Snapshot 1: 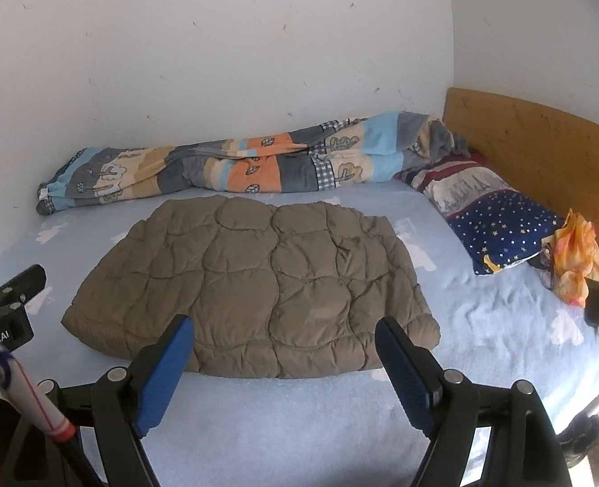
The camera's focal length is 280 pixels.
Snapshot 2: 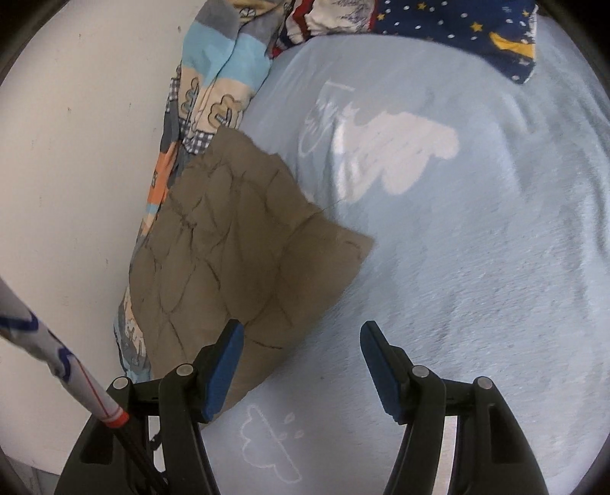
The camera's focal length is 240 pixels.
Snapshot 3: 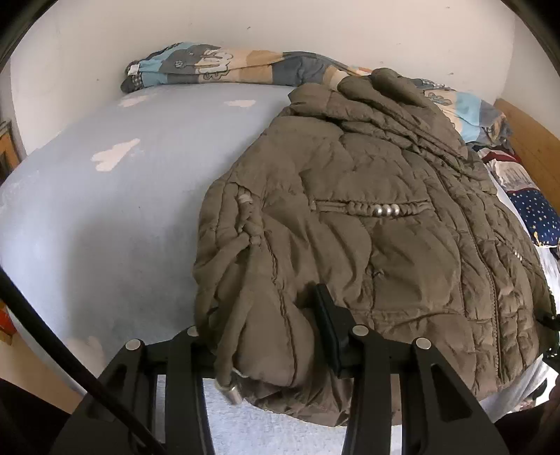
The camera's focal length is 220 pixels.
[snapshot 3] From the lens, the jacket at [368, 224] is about 16.1 centimetres away.
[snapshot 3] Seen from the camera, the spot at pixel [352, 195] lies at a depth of 17.2 centimetres.
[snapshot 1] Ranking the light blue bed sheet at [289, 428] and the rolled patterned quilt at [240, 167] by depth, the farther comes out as the rolled patterned quilt.
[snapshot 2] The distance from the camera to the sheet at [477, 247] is 12.2 centimetres.
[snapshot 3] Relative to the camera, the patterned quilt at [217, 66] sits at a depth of 55.1 centimetres.
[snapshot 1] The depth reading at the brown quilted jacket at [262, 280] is 34.1 centimetres.
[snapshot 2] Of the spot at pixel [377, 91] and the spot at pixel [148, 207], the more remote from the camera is the spot at pixel [148, 207].
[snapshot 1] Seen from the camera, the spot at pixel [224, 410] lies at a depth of 28.4 centimetres.
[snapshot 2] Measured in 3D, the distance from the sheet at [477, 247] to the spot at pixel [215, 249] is 22.3 centimetres.
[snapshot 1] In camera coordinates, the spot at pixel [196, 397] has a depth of 29.6 centimetres.
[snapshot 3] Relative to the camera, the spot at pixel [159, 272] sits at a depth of 14.4 centimetres.
